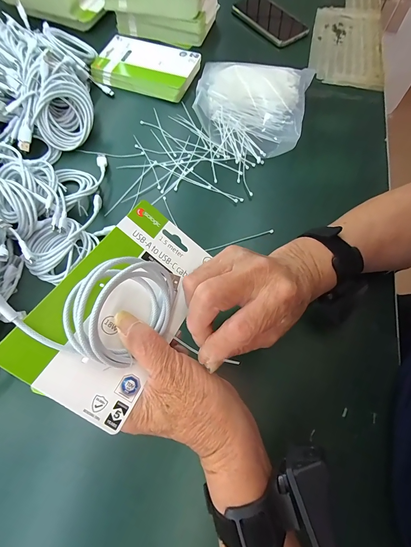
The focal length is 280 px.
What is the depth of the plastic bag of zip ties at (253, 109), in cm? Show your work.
Opposite edges: (192, 108), (304, 108)
Real size: about 18.3 cm
Size in the image = 304 - 192 = 112 px
Distance = focal length * real size / size in the image = 280 * 18.3 / 112 = 45.8 cm
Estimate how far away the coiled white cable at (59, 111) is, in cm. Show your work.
Opposite edges: (64, 71), (64, 151)
Real size: about 12.6 cm
Size in the image = 151 - 71 = 80 px
Distance = focal length * real size / size in the image = 280 * 12.6 / 80 = 44.1 cm
